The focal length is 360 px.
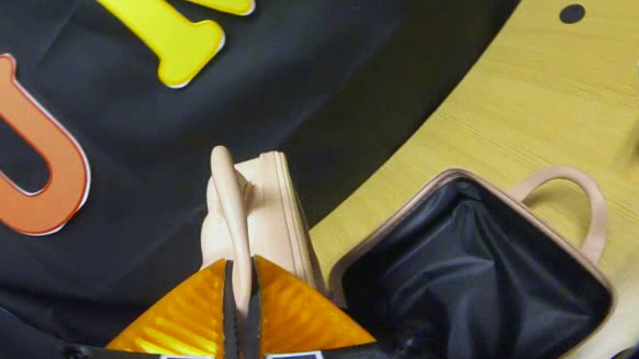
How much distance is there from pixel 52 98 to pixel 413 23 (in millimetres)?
565

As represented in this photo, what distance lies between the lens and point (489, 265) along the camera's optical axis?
1.150ft

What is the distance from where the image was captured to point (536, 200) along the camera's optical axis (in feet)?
1.113

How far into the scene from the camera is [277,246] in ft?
0.536

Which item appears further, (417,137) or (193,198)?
(417,137)

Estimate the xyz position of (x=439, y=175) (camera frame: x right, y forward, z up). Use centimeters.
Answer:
(14.2, 40.0, 0.0)

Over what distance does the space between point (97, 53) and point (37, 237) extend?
40.4 cm

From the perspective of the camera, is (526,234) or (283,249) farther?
(526,234)

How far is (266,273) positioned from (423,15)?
504 mm

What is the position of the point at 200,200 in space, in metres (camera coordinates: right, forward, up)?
(-0.182, 0.524, -0.041)

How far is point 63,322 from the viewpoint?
0.577 m

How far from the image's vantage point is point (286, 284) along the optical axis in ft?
0.407

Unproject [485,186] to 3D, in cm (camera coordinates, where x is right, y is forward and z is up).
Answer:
(18.0, 35.1, -1.6)

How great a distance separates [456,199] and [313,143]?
9.08 inches

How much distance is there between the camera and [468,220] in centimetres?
40.7

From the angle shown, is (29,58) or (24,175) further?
(24,175)

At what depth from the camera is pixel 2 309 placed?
19.16 inches

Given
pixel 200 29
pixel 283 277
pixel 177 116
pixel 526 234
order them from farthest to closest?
pixel 177 116, pixel 200 29, pixel 526 234, pixel 283 277

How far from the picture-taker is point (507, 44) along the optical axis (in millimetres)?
541

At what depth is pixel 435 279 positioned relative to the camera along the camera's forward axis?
0.384 meters

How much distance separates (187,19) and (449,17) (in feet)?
1.349

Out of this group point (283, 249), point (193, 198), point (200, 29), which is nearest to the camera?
point (283, 249)

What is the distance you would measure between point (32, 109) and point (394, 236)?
21.67 inches
